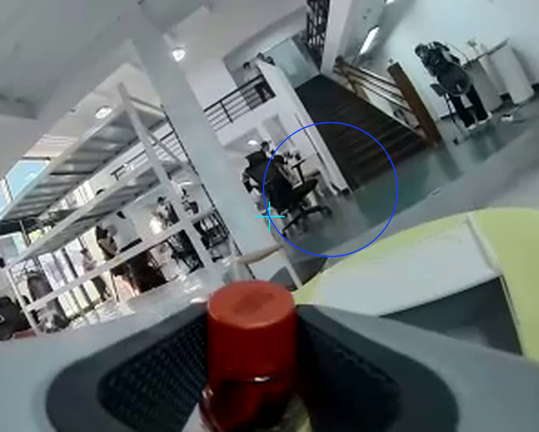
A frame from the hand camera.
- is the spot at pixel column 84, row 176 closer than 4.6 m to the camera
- yes
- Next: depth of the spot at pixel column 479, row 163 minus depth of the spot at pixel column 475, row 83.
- roughly -1.04 m
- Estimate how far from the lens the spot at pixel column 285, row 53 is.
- roughly 5.03 m
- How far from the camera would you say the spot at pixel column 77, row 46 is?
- roughly 1.83 m
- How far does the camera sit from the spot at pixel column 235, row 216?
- roughly 2.02 m
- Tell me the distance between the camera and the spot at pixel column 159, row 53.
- roughly 1.91 m
